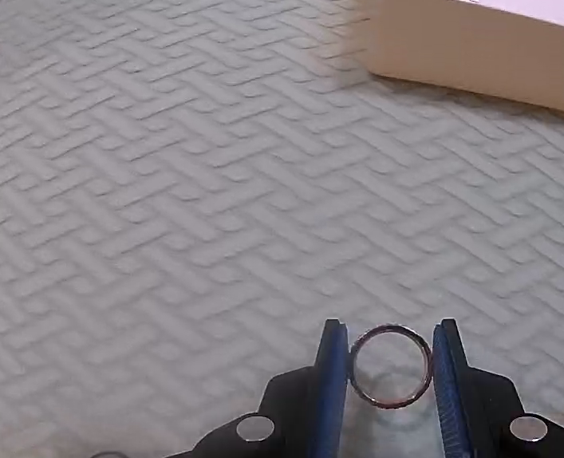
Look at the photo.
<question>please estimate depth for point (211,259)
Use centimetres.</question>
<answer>16.8 centimetres or so.</answer>
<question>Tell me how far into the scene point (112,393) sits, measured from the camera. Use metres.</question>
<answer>Roughly 0.153 metres from the viewpoint.</answer>
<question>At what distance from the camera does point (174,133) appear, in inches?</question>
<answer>Somewhere near 7.3 inches.</answer>
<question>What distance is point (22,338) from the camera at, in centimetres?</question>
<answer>Maybe 16.0 centimetres.</answer>
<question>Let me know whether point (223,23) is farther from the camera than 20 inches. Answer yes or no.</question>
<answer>No</answer>
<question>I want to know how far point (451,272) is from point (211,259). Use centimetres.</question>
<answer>About 8.4 centimetres.</answer>
